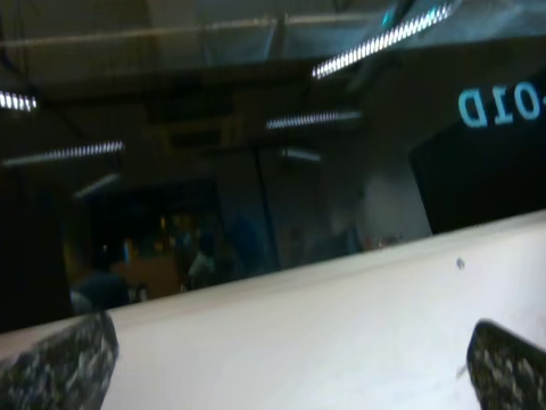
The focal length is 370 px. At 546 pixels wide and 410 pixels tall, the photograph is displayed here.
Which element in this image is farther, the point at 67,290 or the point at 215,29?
the point at 215,29

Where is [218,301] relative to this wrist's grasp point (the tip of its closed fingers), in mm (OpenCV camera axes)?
(-97, 129, 540)

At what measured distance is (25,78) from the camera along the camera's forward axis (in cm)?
68.4

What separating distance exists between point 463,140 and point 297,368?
588 mm

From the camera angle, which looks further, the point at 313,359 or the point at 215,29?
the point at 215,29

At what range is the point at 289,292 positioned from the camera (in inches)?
25.53

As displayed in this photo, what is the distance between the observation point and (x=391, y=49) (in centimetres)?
78.9

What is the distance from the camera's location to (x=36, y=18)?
0.70 metres

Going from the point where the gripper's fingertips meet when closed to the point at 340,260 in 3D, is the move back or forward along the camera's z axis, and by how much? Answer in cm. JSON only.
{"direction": "forward", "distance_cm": 57.3}

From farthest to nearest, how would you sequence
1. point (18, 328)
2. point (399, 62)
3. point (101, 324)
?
1. point (399, 62)
2. point (18, 328)
3. point (101, 324)

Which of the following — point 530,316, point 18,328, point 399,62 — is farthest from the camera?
point 399,62

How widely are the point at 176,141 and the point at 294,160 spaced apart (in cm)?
22.5

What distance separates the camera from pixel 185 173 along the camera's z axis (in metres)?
0.70

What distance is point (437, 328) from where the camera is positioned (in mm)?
669

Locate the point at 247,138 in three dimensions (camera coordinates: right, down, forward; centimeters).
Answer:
(-4.8, -12.9, 72.5)

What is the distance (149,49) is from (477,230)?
72.7cm

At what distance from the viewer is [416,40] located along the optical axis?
0.80 metres

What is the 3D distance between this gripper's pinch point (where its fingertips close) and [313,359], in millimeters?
597

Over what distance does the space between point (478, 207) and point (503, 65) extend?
0.35 meters

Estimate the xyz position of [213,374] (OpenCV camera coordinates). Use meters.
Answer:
(-0.098, 0.281, 0.620)

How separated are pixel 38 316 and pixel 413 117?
0.80 meters

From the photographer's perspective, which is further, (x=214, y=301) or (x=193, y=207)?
(x=193, y=207)

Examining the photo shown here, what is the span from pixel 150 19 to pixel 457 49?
2.171ft

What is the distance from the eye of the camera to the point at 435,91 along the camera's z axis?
0.79m

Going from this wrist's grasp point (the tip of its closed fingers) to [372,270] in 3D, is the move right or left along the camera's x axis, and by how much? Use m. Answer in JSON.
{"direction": "right", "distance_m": 0.177}

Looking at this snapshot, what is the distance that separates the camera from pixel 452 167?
0.77 m

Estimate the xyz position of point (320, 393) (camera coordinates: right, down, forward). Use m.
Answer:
(0.083, 0.327, 0.634)
